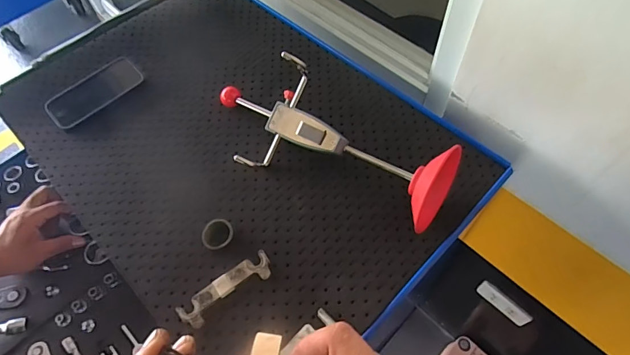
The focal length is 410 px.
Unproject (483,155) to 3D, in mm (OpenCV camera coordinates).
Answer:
(239, -31, 577)

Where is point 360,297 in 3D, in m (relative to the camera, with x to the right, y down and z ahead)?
(0.054, 0.142, 0.485)

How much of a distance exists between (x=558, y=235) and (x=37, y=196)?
0.805 metres

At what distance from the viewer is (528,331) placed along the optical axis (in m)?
1.072

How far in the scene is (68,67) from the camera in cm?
69.0

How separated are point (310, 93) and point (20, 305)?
0.523 metres

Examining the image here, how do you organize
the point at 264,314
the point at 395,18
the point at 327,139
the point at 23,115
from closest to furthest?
1. the point at 264,314
2. the point at 327,139
3. the point at 23,115
4. the point at 395,18

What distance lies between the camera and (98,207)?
567mm

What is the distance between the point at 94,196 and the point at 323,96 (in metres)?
0.367

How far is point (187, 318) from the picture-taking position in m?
0.478

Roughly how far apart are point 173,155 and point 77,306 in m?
0.248

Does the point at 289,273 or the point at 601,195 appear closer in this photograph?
the point at 289,273

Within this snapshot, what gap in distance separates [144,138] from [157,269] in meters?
0.211

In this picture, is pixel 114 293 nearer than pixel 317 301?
No

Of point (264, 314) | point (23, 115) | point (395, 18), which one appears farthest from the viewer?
point (395, 18)

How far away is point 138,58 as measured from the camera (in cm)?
69.5

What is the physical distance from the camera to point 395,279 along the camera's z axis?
49.3 cm

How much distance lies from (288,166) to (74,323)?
0.366 meters

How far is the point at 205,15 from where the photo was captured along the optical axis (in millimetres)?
752

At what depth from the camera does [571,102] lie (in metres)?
0.507

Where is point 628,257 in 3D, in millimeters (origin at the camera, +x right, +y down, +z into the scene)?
(460, 117, 599)

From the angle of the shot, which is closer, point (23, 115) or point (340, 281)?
point (340, 281)

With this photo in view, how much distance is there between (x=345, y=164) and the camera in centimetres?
58.8
